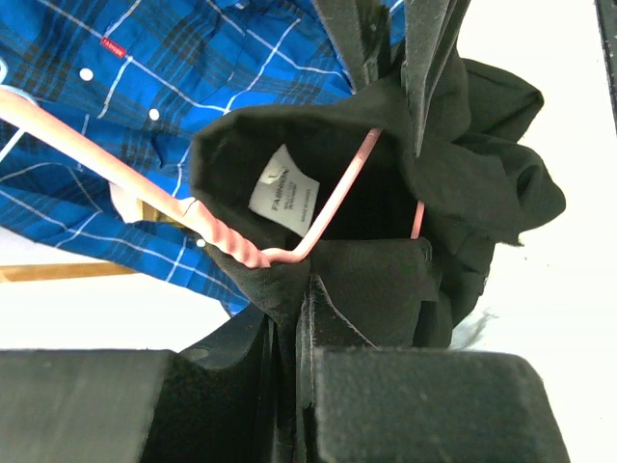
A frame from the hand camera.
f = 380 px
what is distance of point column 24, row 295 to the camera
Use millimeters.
~507 millimeters

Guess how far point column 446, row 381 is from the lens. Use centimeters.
~3.2 centimeters

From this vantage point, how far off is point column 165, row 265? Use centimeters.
~47.4 centimeters

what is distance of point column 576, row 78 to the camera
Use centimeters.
~40.9 centimeters

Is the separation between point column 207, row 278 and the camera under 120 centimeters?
Yes

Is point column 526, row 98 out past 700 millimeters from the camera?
No

